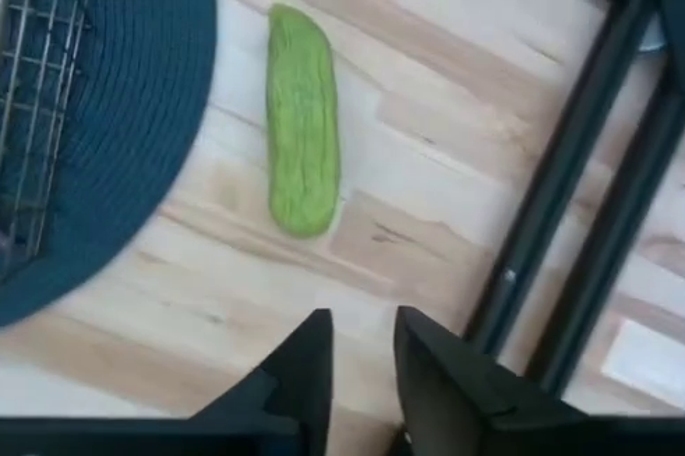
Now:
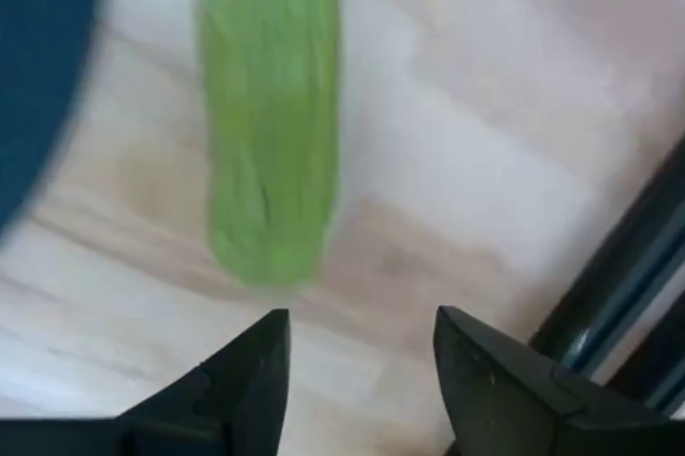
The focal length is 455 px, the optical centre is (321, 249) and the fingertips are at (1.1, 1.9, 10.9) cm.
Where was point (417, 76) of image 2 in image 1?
[382, 120]
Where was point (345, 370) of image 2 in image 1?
[355, 312]
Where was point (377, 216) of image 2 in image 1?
[367, 204]
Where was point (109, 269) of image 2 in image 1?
[204, 244]
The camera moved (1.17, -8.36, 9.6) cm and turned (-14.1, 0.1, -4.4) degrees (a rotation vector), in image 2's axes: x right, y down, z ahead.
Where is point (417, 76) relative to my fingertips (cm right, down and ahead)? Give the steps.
Same point in image 1: (382, 120)
Lens distortion: small
Corrected for the turn = (382, 120) rotated by (14.1, -0.1, 4.4) degrees = (403, -7)
Disparity in y = -7 - 76 = -83 px
Pixels from centre = -7 - 249 = -256 px
Depth = (focal length * move down - pixels from centre * move ahead) / disparity = (455 * (-8.36) - (-256) * 9.6) / (-83) = (-3803.8 - (-2457.6)) / (-83) = -1346.2 / (-83) = 16.2 cm
Right of the camera = (x - centre x) * depth / focal length = (417 - 321) * 16.2 / 455 = 3.4 cm
Down from the camera = (y - centre y) * depth / focal length = (76 - 249) * 16.2 / 455 = -6.2 cm
Offset = (right, down, depth) - fingertips = (3.4, -6.2, 16.2) - (1.1, 1.9, 10.9) = (2.3, -8.1, 5.3) cm
Between the fingers? no
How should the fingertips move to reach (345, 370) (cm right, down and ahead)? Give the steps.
Same point in image 1: (355, 312)
Lens distortion: small
Corrected for the turn = (355, 312) rotated by (14.1, -0.1, 4.4) degrees = (353, 202)
Disparity in y = 202 - 370 = -168 px
Pixels from centre = 202 - 249 = -47 px
Depth = (focal length * move down - pixels from centre * move ahead) / disparity = (455 * (-8.36) - (-47) * 9.6) / (-168) = (-3803.8 - (-451.2)) / (-168) = -3352.6 / (-168) = 20.0 cm
Right of the camera = (x - centre x) * depth / focal length = (345 - 321) * 20.0 / 455 = 1.1 cm
Down from the camera = (y - centre y) * depth / focal length = (370 - 249) * 20.0 / 455 = 5.3 cm
Offset = (right, down, depth) - fingertips = (1.1, 5.3, 20.0) - (1.1, 1.9, 10.9) = (0.0, 3.4, 9.1) cm
Between the fingers? no
